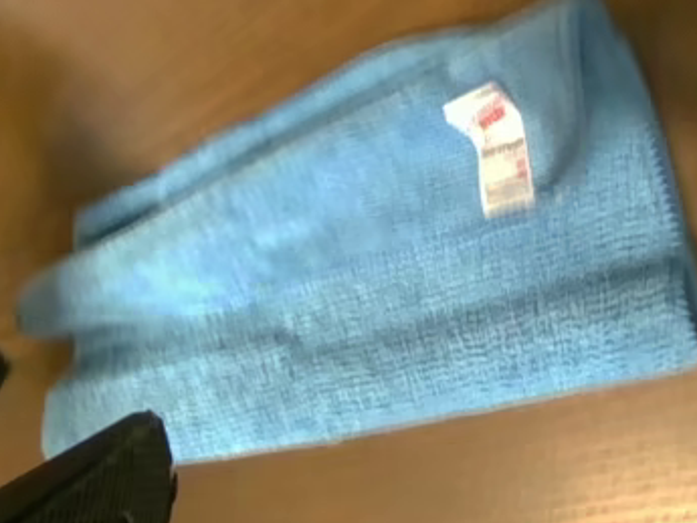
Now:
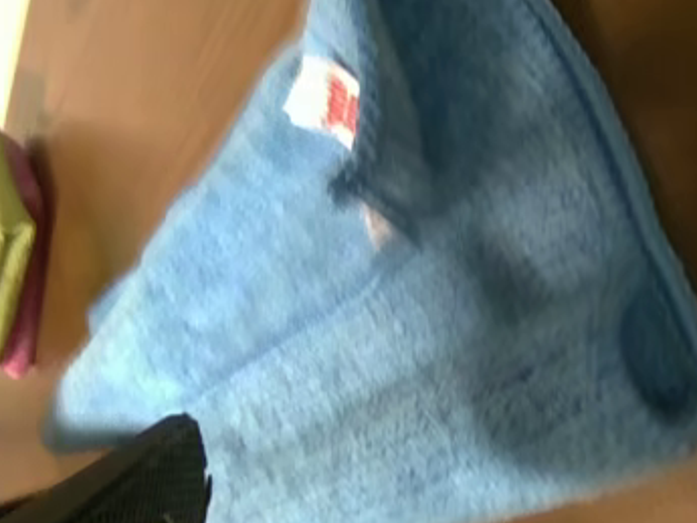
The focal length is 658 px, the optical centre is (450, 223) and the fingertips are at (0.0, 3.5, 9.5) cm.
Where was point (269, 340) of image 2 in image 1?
[345, 265]
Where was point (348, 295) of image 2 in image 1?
[442, 242]
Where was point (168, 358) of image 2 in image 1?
[225, 266]
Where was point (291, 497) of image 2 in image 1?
[376, 380]
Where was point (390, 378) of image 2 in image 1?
[478, 304]
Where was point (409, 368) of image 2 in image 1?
[498, 299]
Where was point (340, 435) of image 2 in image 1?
[431, 339]
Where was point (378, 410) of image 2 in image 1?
[471, 325]
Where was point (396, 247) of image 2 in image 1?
[506, 217]
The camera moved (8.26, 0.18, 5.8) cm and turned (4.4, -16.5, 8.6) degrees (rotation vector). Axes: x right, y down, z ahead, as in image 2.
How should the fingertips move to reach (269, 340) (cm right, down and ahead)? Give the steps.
Same point in image 1: (345, 265)
Lens distortion: small
Without the rotation = (345, 265) rotated by (-4.4, 16.5, -8.6) degrees = (547, 317)
Disparity in x = 547 − 269 = 278 px
Pixels from centre = 547 − 450 = 97 px
Depth = (focal length × move right − pixels from centre × move ahead) / disparity = (658 × 8.26 − 97 × 5.8) / 278 = (5435.08 − 562.6) / 278 = 4872.48 / 278 = 17.5 cm
Right of the camera = (x − centre x) × depth / focal length = (269 − 450) × 17.5 / 658 = -4.8 cm
Down from the camera = (y − centre y) × depth / focal length = (340 − 223) × 17.5 / 658 = 3.1 cm
From the fingertips = (right, down, depth) − fingertips = (-4.8, 3.1, 17.5) − (0.0, 3.5, 9.5) = (-4.8, -0.4, 8.0) cm
Between the fingers? no
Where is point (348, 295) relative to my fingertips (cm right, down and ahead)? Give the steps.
Same point in image 1: (442, 242)
Lens distortion: small
Without the rotation = (442, 242) rotated by (-4.4, 16.5, -8.6) degrees = (643, 281)
Disparity in x = 643 − 348 = 295 px
Pixels from centre = 643 − 450 = 193 px
Depth = (focal length × move right − pixels from centre × move ahead) / disparity = (658 × 8.26 − 193 × 5.8) / 295 = (5435.08 − 1119.4) / 295 = 4315.68 / 295 = 14.6 cm
Right of the camera = (x − centre x) × depth / focal length = (348 − 450) × 14.6 / 658 = -2.3 cm
Down from the camera = (y − centre y) × depth / focal length = (295 − 223) × 14.6 / 658 = 1.6 cm
From the fingertips = (right, down, depth) − fingertips = (-2.3, 1.6, 14.6) − (0.0, 3.5, 9.5) = (-2.3, -1.9, 5.1) cm
Between the fingers? no
